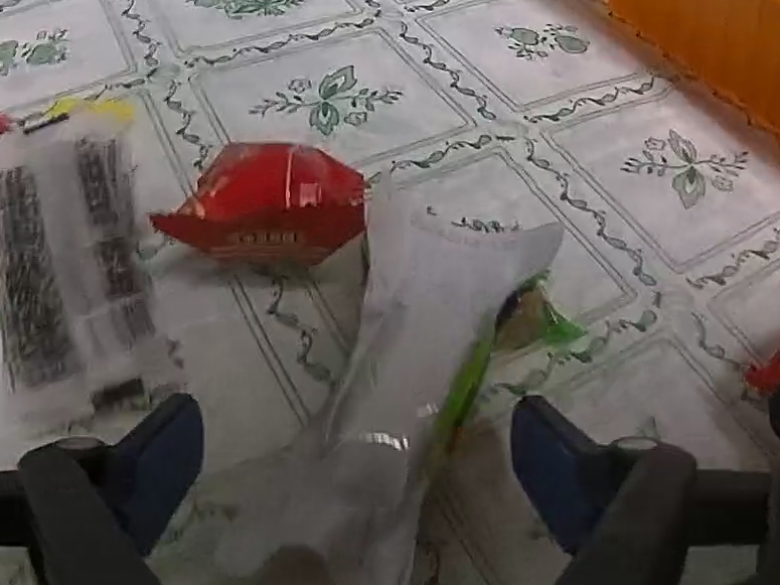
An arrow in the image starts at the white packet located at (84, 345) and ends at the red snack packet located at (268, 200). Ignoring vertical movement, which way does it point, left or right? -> right
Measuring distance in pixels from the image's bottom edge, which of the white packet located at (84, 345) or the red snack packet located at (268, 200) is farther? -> the red snack packet
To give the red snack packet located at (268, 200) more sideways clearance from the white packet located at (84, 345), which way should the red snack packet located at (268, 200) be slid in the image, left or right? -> right
